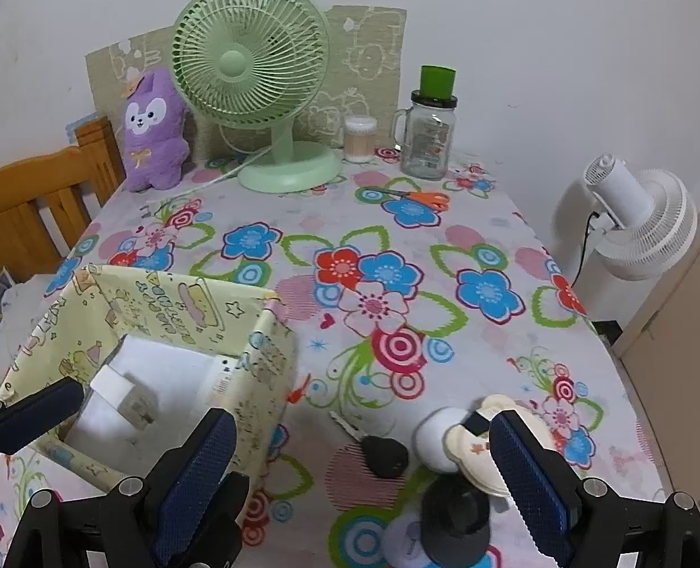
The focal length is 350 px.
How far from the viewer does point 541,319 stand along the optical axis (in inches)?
13.31

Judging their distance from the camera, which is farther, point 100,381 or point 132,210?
point 132,210

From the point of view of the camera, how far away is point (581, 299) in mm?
1043

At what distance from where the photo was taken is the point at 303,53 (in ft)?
1.13

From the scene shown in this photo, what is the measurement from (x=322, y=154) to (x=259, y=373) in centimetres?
45.9

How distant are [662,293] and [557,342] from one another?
1.08m

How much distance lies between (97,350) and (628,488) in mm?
502

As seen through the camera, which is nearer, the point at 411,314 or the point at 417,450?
the point at 417,450

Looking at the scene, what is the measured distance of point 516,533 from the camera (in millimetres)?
187

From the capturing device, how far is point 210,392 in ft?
0.83

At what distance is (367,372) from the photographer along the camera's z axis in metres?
0.29

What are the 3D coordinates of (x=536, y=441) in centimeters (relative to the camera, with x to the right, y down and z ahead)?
(5.4, 4.4, 8.3)

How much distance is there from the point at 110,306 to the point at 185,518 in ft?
0.91

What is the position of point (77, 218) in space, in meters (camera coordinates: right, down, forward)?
(-0.627, -0.169, 0.622)

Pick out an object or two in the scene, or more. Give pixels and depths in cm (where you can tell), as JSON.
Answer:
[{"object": "purple plush bunny", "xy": [154, 131], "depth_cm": 48.3}, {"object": "wooden bed", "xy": [5, 208]}]

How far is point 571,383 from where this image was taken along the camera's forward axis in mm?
280

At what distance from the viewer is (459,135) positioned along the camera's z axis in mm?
643

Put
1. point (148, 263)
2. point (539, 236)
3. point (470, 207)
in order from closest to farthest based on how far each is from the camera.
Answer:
point (148, 263), point (470, 207), point (539, 236)
